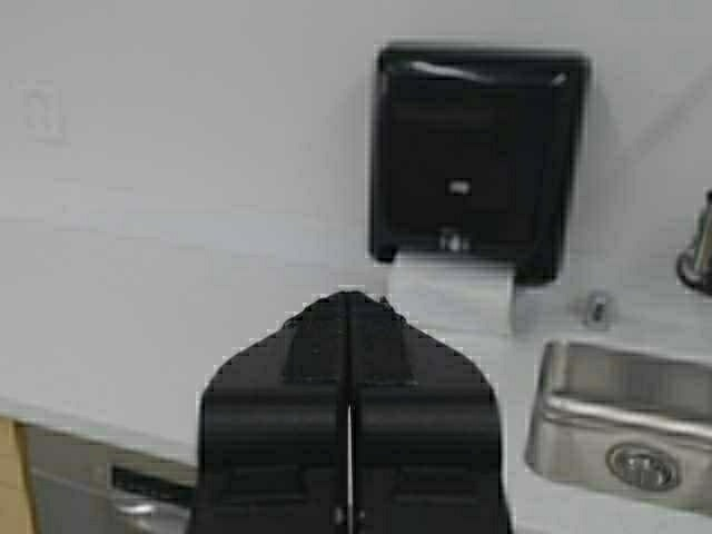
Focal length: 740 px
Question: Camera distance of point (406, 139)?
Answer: approximately 3.5 feet

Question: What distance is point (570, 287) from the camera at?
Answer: approximately 4.0 feet

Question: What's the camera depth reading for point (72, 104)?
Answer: approximately 4.7 feet

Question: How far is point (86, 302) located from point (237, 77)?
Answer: approximately 1.5 feet

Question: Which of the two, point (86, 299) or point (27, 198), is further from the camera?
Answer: point (27, 198)

